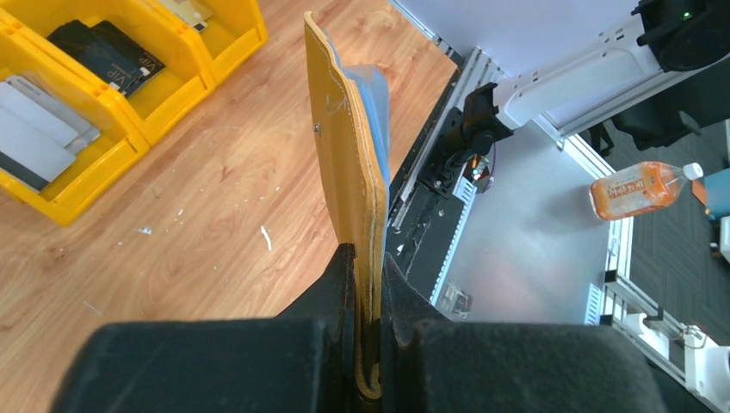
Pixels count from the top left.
Prompt: Depth-wise, which is further back, the card holder at 349,168 or the orange bottle at 640,188?
Response: The orange bottle

Prompt: Depth-wise, which is further back, the point at 425,224 or the point at 576,279?
Response: The point at 576,279

Prompt: Depth-wise, which is further back, the point at 438,132 or the point at 542,97?
Response: The point at 438,132

Prompt: Depth-wise, which is further back, the point at 19,168 or the point at 569,258?
Response: The point at 569,258

Prompt: Give me the depth of the point at 659,315.
Response: 82.1 cm

